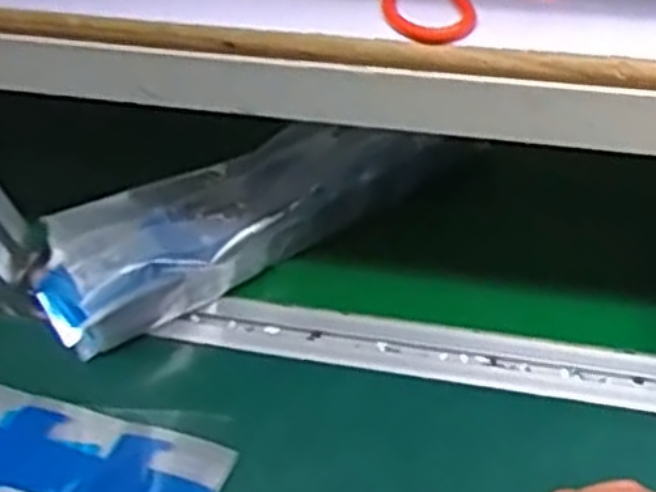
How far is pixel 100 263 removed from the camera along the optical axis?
2.163 feet

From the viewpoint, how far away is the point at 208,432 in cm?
61.4

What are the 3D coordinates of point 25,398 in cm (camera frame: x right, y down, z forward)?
(-18.2, 9.8, 66.5)

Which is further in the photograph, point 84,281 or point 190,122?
point 190,122

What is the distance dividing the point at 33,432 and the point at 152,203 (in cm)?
16.6

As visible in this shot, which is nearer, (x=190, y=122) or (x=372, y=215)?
(x=372, y=215)

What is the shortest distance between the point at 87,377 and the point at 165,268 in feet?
0.296

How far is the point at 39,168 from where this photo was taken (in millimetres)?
920

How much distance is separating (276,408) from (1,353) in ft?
0.640

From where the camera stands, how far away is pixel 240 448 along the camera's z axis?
1.981 feet

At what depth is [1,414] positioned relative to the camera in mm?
663

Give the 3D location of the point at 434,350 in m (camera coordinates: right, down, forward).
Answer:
(0.072, 0.069, 0.626)

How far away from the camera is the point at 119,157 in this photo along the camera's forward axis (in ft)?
3.048

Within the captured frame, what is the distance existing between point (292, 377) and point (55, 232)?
186 mm

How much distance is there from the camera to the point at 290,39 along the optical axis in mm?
490

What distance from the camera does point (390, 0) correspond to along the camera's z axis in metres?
0.481

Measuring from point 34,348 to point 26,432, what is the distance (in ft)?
0.203

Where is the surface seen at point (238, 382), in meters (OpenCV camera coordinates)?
(-0.052, 0.090, 0.650)

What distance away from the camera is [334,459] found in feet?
1.911

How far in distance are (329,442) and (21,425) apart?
19.6 cm
